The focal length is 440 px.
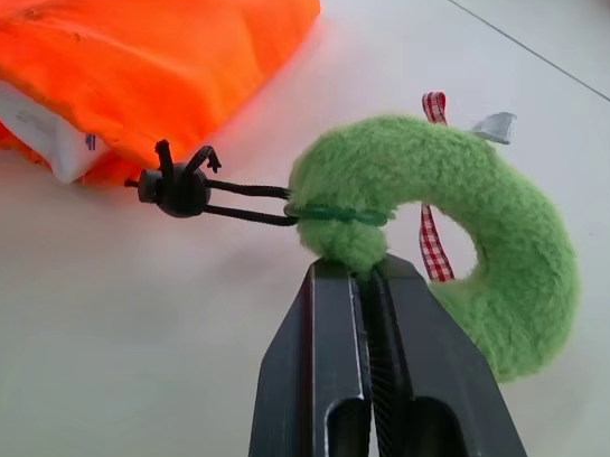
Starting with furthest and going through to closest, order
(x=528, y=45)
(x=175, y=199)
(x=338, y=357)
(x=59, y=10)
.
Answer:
1. (x=528, y=45)
2. (x=59, y=10)
3. (x=175, y=199)
4. (x=338, y=357)

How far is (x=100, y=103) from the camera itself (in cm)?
16.9

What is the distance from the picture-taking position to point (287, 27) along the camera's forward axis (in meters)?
0.246

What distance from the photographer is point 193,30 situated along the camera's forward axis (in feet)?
0.679

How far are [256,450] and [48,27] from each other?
18.6cm

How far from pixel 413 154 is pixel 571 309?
0.157 feet

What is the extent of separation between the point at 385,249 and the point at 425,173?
1.8cm

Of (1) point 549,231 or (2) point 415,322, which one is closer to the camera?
(2) point 415,322

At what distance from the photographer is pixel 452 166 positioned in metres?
0.094

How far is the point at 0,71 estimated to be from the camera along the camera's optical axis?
0.162m

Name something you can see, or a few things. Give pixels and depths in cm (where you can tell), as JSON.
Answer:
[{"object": "black cord", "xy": [249, 189]}, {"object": "fuzzy green ring", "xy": [454, 240]}, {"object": "white tube", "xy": [30, 137], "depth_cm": 17.4}, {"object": "orange pouch", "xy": [130, 48], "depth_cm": 18.3}]

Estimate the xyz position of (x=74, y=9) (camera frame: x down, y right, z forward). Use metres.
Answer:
(-0.094, -0.099, 0.193)

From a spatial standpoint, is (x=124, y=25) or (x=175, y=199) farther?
(x=124, y=25)

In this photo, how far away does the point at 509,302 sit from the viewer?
94 millimetres

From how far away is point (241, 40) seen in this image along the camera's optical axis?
222 millimetres

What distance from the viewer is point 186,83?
188 millimetres

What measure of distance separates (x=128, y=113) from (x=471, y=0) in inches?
10.75

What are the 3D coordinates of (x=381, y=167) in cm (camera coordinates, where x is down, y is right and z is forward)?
(-1.2, 1.6, 9.1)
